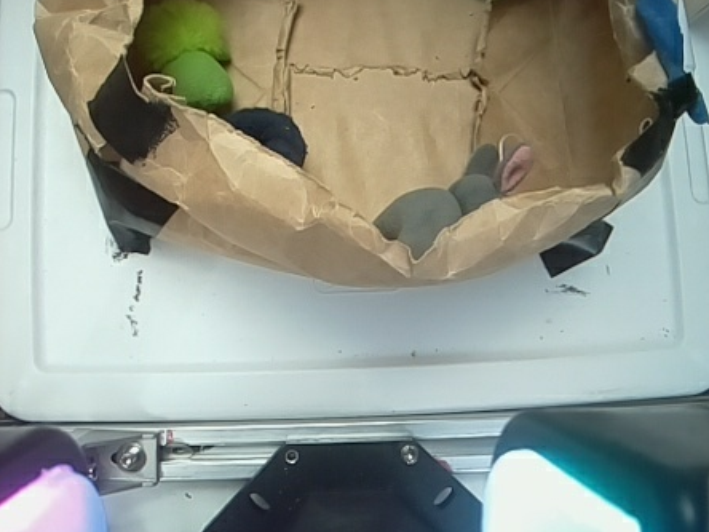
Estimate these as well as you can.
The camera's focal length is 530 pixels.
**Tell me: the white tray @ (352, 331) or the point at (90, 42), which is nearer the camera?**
The point at (90, 42)

